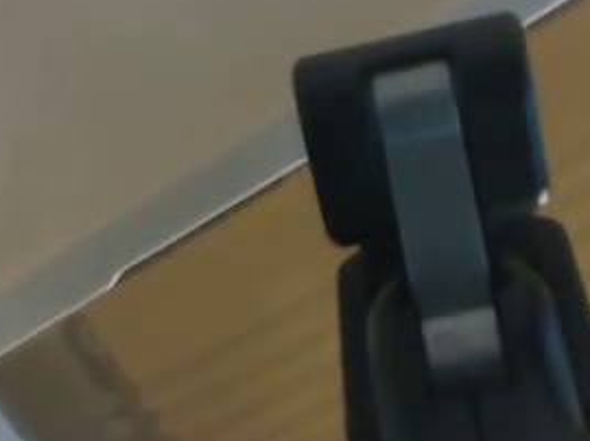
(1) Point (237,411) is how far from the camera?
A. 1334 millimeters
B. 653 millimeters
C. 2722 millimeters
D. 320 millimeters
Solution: D. 320 millimeters
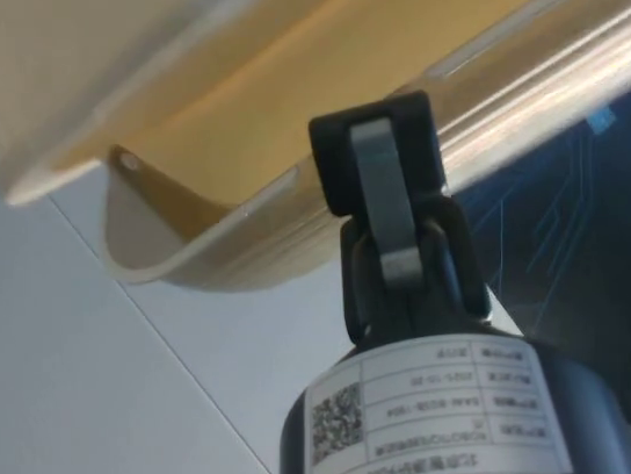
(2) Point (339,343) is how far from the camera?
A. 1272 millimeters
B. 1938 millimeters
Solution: A. 1272 millimeters
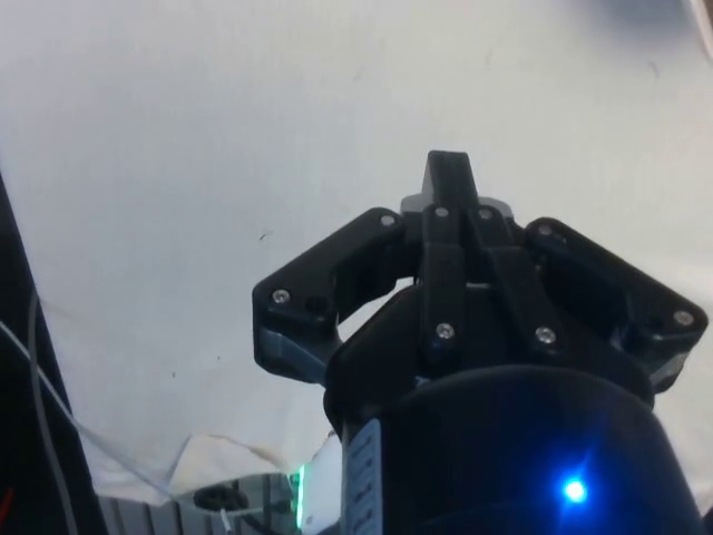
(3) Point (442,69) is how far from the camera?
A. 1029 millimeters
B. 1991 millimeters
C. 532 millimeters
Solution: C. 532 millimeters
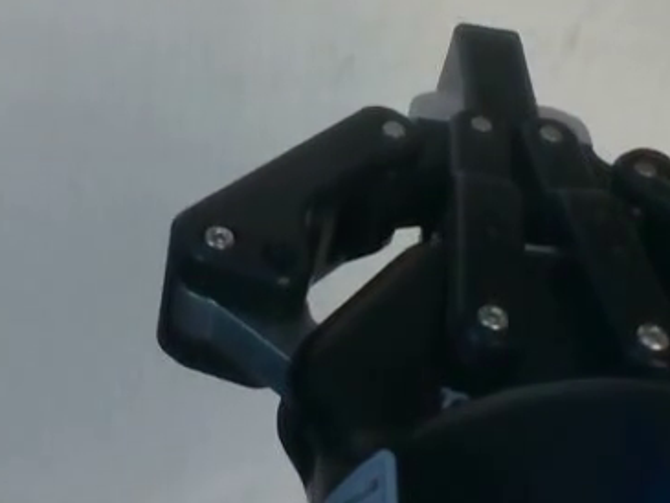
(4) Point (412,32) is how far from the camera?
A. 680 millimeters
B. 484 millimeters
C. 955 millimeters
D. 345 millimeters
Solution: B. 484 millimeters
